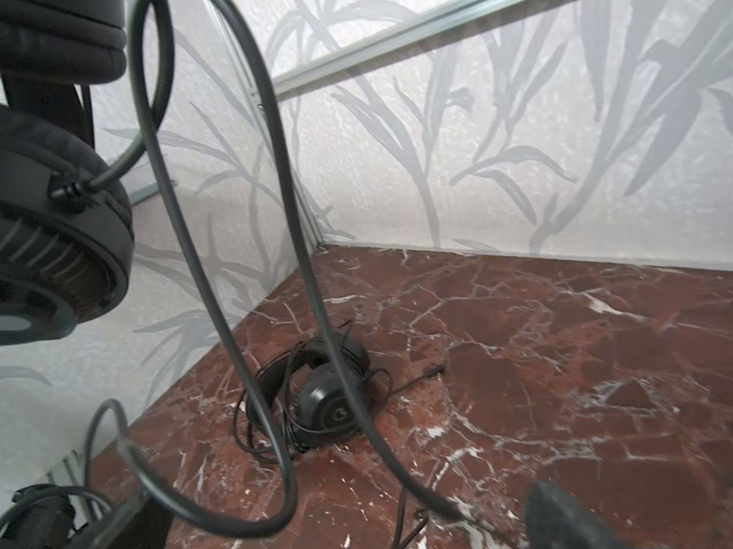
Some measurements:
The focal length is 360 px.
depth of the spot at [710, 177]
(in centimeters) Number only.

51.4

distance from camera to the spot at [637, 539], in centimeters? Number only.

32.4

Pick the nearer of the spot at [370, 271] and the spot at [731, 214].

spot at [731, 214]

